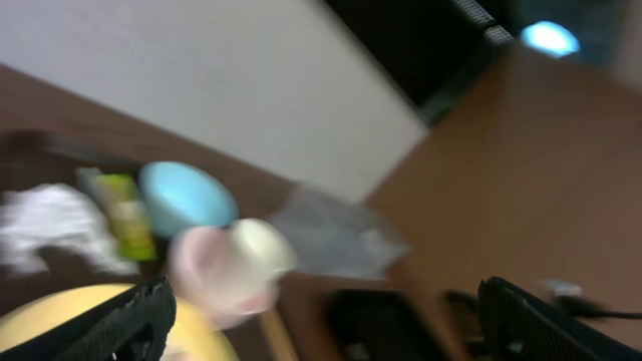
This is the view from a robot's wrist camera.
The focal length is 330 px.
[INFO] forward distance from the gripper tips along the gripper's axis to the white tissue: 17 centimetres
[INFO] jaw alignment to the big yellow plate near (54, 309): 19 centimetres left; 11 centimetres down
[INFO] the big yellow plate z-depth: 23 centimetres
[INFO] the textured dark brown tray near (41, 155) lateral side vs the fingertips: Left
[INFO] the light blue bowl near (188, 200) forward offset from the jaw tips along the gripper's axis: 33 centimetres
[INFO] forward reach from the gripper tips to the textured dark brown tray: 26 centimetres
[INFO] left or right from the gripper to the white tissue: Left
[INFO] sideways offset of the light blue bowl from fingertips: 19 centimetres left
